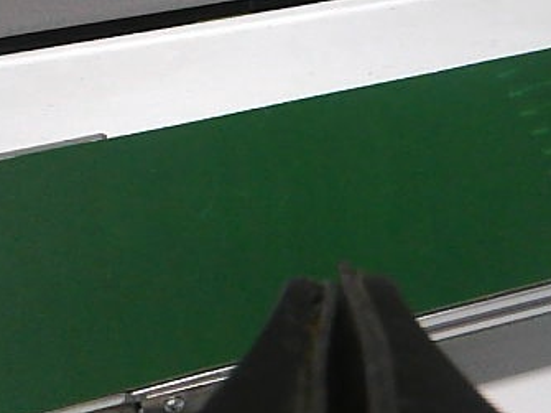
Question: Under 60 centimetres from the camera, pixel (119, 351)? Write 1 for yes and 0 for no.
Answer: 1

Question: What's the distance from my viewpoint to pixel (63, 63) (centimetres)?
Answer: 58.7

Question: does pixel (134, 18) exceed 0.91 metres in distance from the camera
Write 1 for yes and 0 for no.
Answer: 0

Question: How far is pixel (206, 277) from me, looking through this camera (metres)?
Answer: 0.369

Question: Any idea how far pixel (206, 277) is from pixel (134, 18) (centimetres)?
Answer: 30.2

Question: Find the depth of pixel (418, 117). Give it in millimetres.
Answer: 422

